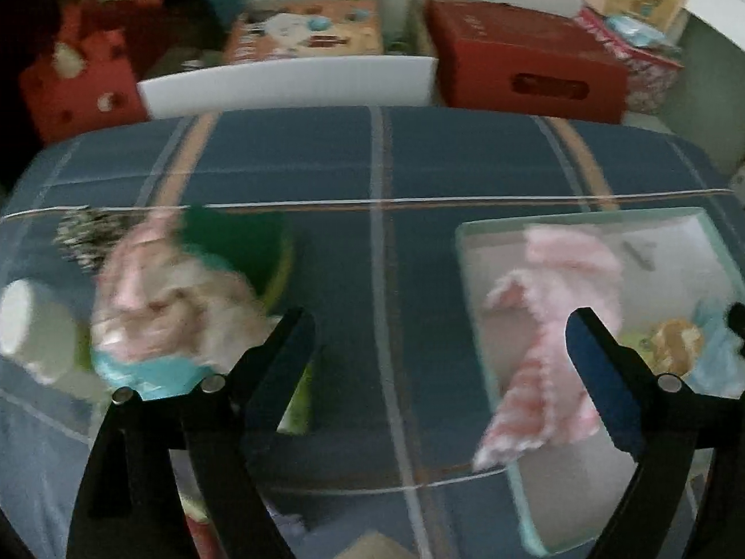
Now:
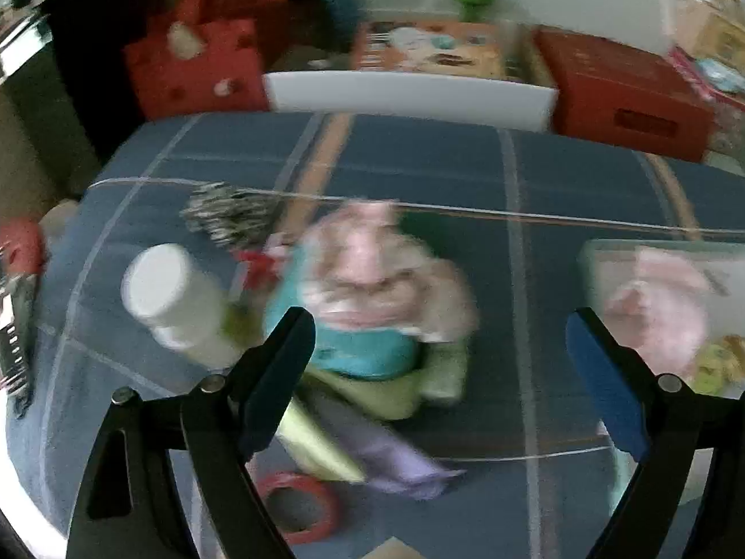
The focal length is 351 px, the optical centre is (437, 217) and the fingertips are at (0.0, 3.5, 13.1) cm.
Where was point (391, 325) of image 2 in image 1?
[170, 354]
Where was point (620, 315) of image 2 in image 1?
[506, 311]
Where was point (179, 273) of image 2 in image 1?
[25, 308]
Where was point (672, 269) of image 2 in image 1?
[572, 248]
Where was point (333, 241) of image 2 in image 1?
[121, 263]
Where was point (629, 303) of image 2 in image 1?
[512, 296]
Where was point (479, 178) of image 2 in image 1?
[343, 165]
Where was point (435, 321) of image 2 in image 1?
[212, 346]
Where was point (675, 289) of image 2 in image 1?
[572, 274]
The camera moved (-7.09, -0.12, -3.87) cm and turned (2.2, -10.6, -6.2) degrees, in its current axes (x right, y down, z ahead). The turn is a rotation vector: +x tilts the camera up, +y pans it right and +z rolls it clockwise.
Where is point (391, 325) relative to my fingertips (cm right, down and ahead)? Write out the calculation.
In image 1: (170, 354)
Lens distortion: too large to triangulate
Estimated depth ≈ 16.0 cm
Right of the camera ≈ -2.2 cm
Down from the camera ≈ 5.1 cm
Offset = (right, down, depth) - fingertips = (-2.2, 5.1, 16.0) - (0.0, 3.5, 13.1) = (-2.2, 1.6, 2.9) cm
Between the fingers? no
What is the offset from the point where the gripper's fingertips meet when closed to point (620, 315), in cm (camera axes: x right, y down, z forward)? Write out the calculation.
In image 1: (506, 311)
Lens distortion: too large to triangulate
Estimated depth ≈ 26.9 cm
Right of the camera ≈ 15.9 cm
Down from the camera ≈ 8.6 cm
Offset = (right, down, depth) - fingertips = (15.9, 8.6, 26.9) - (0.0, 3.5, 13.1) = (15.9, 5.1, 13.8) cm
Between the fingers? no
